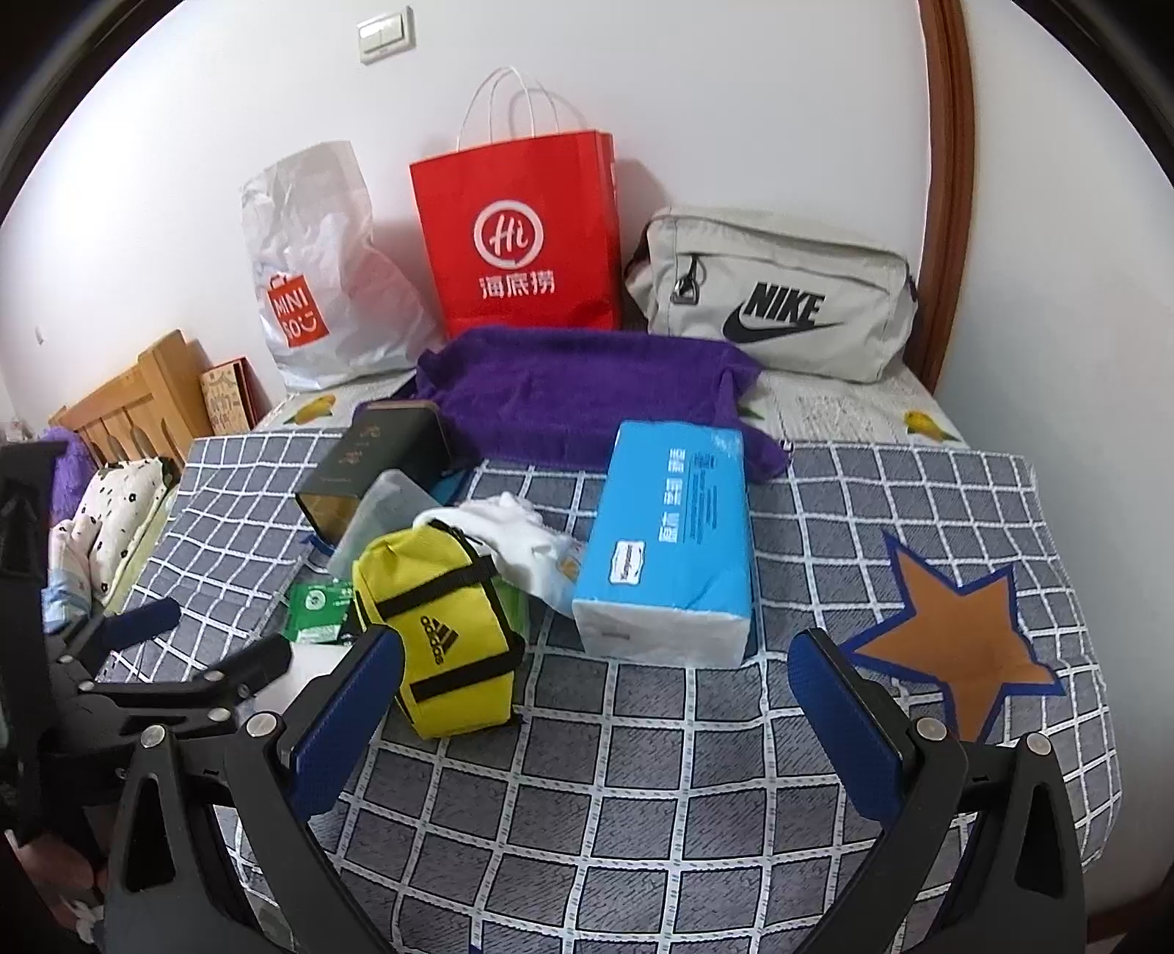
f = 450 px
<question>If the arm swaps the places of the yellow pouch and the blue tissue pack, which way does the blue tissue pack travel in the image, right or left?
(A) right
(B) left</question>
<answer>B</answer>
<question>If the green packet at <320, 607> and the blue tissue pack traded places, would the green packet at <320, 607> end up to the left or right of the blue tissue pack?
(A) right
(B) left</question>
<answer>A</answer>
<question>If the green packet at <320, 607> were pushed a little toward the left edge of the frame, would it get farther from the centre?
(A) no
(B) yes</question>
<answer>B</answer>
